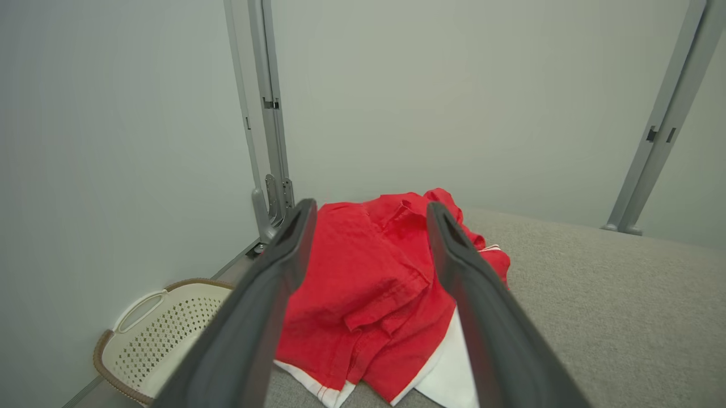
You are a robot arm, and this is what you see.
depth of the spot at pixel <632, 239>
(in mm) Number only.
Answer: 382
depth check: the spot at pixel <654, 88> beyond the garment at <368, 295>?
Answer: yes
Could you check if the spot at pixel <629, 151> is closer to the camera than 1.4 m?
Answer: yes
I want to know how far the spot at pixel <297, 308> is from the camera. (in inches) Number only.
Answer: 8.5
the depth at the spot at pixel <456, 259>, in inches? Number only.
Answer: 3.2
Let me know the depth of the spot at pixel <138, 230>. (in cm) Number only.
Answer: 51.8
